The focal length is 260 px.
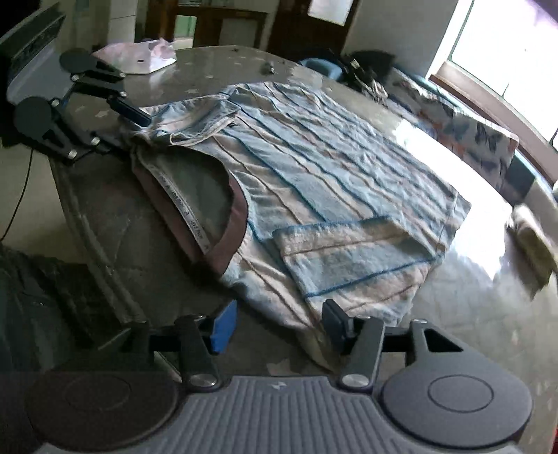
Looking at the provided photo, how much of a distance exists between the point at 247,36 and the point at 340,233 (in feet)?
9.95

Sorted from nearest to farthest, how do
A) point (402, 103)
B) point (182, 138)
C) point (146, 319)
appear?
point (146, 319) → point (182, 138) → point (402, 103)

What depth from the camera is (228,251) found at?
0.18 meters

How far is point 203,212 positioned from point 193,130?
13.4 centimetres

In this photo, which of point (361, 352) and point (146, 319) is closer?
point (361, 352)

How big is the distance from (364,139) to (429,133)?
1.49 meters

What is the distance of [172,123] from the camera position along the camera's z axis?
280mm

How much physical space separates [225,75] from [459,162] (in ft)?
1.87

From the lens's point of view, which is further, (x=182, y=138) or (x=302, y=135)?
(x=302, y=135)

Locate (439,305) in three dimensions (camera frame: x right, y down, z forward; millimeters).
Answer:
(158, 61, 215)

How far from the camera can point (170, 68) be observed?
17.58 inches

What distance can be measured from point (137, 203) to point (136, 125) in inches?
4.60

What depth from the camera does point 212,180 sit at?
22.9 centimetres

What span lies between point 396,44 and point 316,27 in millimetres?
917

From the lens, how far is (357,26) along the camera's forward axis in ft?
5.13

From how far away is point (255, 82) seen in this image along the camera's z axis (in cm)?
46.0

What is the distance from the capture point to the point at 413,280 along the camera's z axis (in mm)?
206

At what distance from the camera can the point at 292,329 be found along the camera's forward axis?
17.2 centimetres

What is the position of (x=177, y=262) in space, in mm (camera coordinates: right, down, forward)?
(-75, 15, 182)

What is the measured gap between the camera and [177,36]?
328.1 cm

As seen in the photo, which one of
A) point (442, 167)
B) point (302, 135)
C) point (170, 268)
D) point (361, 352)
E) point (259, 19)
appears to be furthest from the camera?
point (259, 19)

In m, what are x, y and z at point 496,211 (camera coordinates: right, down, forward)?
(0.469, -0.067, 0.410)
